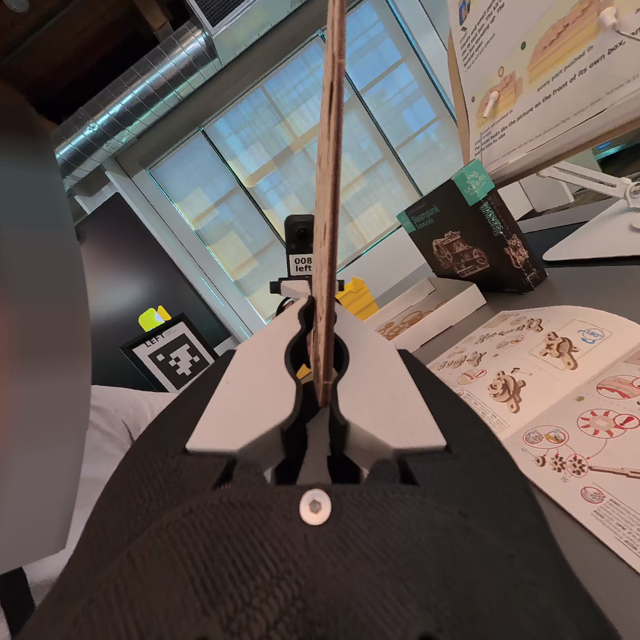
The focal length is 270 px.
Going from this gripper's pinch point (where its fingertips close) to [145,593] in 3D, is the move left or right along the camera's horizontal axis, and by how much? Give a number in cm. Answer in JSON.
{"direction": "left", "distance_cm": 2.5}

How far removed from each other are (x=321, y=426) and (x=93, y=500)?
0.914 ft

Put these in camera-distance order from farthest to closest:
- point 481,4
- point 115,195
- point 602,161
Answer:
point 602,161
point 115,195
point 481,4

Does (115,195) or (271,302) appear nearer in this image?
(115,195)

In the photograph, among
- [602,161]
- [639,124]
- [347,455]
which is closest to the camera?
[347,455]

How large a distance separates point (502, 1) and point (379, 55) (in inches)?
138.66

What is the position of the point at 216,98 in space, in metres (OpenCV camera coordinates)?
(-1.033, -2.217, 2.688)

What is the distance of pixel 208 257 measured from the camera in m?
2.99

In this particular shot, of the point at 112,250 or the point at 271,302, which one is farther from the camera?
the point at 271,302

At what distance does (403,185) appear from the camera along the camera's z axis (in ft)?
9.83

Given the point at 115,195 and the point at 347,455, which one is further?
the point at 115,195

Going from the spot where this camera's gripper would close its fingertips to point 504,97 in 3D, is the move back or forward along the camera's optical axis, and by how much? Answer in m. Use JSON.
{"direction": "forward", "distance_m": 0.160}

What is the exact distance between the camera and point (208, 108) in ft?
8.90

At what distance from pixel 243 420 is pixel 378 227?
3.24 meters

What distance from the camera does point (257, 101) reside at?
2.82 meters

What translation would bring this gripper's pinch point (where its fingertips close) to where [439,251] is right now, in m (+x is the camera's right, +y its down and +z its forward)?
(0.199, -0.100, 0.292)

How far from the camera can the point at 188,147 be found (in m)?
2.85

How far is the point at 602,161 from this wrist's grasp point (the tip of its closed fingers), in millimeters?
4103

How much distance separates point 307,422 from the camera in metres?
0.42

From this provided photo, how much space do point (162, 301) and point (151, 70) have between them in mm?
1862

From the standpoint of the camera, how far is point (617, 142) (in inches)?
97.53

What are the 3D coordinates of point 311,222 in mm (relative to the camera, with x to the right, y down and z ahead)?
(-11, -126, 348)

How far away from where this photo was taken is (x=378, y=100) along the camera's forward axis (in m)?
2.87

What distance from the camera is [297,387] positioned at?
8.0 cm

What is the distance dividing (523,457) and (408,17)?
4070 millimetres

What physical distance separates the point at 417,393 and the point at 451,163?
3684 millimetres

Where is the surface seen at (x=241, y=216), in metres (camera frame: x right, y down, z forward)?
(-0.872, -1.147, 2.984)
